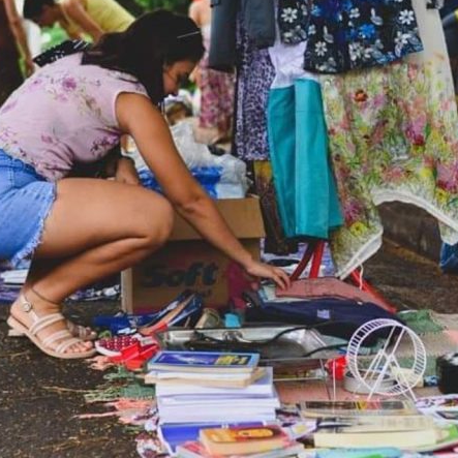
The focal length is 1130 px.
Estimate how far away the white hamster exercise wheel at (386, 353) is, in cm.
340.4
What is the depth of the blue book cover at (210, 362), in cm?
312.3
